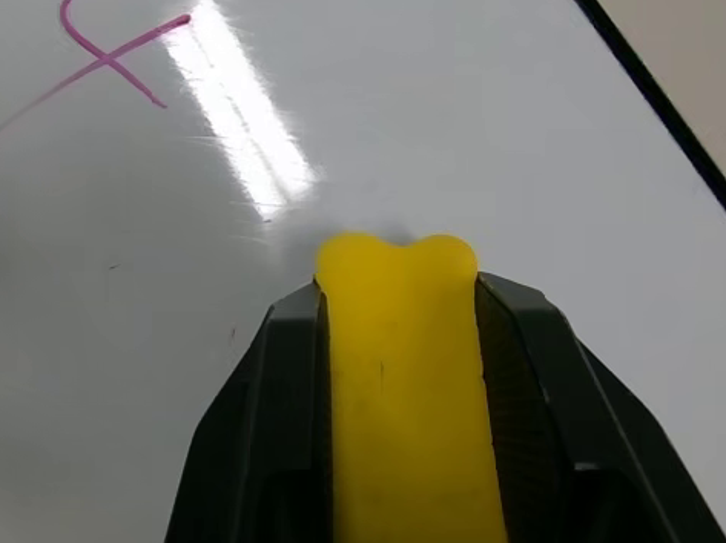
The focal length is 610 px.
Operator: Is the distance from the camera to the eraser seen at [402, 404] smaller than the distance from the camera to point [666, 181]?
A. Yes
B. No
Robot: A
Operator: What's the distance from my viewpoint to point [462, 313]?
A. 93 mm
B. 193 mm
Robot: A
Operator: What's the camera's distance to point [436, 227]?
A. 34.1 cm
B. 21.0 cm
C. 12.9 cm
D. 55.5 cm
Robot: C
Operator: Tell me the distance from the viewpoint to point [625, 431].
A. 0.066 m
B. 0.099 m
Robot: A
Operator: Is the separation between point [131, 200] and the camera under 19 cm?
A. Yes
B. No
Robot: A
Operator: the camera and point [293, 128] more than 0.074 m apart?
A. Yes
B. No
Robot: A
